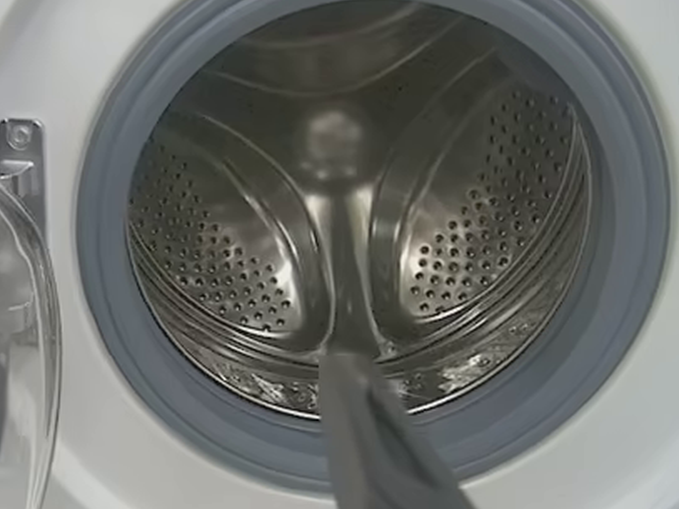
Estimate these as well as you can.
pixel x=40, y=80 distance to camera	46.7 cm.
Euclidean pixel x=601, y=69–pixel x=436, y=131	37.2 cm.
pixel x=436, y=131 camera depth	85.4 cm.
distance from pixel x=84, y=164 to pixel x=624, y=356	35.4 cm.
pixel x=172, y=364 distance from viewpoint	54.2 cm.
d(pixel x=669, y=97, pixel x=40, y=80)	35.4 cm.
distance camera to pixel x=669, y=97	49.3 cm.
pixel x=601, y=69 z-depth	48.5 cm.
